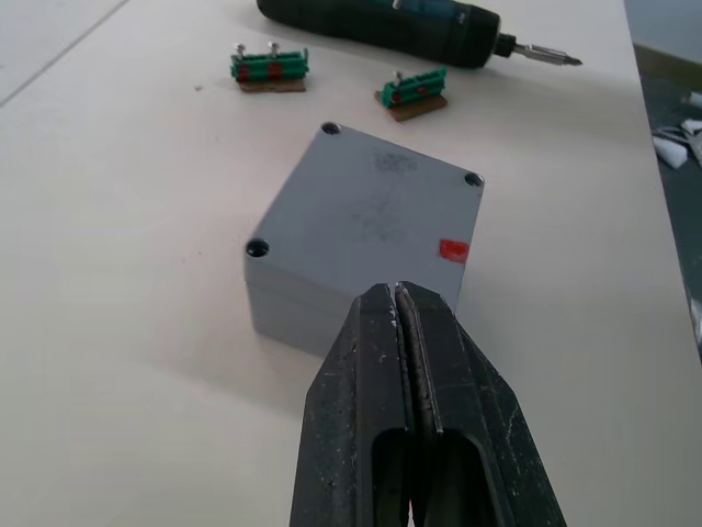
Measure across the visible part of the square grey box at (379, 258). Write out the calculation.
Actual span ~ 6.4 cm
Opposite edges: (263, 216), (460, 287)
Span in the image = sqrt((460 - 263)**2 + (287 - 216)**2) = 209 px
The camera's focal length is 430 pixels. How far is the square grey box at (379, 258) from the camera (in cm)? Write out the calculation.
Depth = focal length * actual span / span in the image = 430 * 6.4 / 209 = 13.2 cm
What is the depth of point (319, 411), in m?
0.063
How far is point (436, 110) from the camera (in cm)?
26.1
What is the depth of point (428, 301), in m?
0.081
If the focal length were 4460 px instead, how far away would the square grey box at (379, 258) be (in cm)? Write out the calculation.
Depth = focal length * actual span / span in the image = 4460 * 6.4 / 209 = 136.6 cm
